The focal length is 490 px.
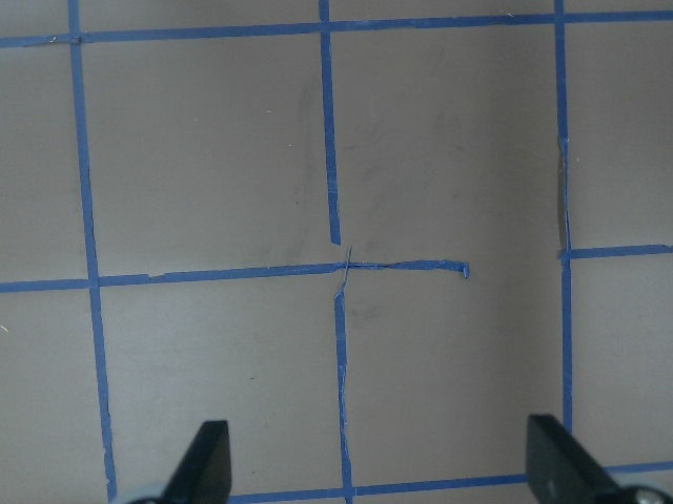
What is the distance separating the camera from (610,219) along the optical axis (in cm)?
50.6

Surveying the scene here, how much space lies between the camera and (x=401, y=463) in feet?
1.695

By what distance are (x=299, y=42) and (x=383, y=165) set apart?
0.479ft

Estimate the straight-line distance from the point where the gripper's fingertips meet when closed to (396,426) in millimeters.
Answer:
378

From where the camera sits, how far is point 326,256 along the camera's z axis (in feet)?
1.631

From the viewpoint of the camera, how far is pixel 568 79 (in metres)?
0.493

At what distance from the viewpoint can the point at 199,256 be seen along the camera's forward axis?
492 mm

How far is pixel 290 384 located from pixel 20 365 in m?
0.274

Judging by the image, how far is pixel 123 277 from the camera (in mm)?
490

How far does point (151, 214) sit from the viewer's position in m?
0.487

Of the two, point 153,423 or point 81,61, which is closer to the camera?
point 81,61

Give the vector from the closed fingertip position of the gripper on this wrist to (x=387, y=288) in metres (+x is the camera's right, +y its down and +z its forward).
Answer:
(0.039, -0.022, 0.342)

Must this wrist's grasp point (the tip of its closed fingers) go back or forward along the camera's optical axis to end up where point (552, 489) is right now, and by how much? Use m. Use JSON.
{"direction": "back", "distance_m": 0.033}

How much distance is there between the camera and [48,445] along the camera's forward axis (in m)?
0.500

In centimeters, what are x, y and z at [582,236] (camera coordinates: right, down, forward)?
(25.3, -1.8, 50.6)

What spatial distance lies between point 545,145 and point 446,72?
0.125 meters

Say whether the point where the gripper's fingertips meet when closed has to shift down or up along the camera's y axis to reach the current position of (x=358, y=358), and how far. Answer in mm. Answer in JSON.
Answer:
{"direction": "down", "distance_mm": 51}

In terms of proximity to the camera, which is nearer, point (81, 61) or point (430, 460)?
point (81, 61)

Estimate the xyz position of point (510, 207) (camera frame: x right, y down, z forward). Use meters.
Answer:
(0.177, -0.048, 0.501)

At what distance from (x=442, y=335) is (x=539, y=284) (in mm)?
115

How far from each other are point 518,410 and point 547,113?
12.21 inches

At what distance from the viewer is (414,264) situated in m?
0.501

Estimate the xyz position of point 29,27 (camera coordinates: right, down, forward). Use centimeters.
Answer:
(-29.7, -21.9, 46.8)

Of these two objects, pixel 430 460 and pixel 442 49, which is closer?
pixel 442 49

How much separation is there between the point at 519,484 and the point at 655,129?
0.400 meters
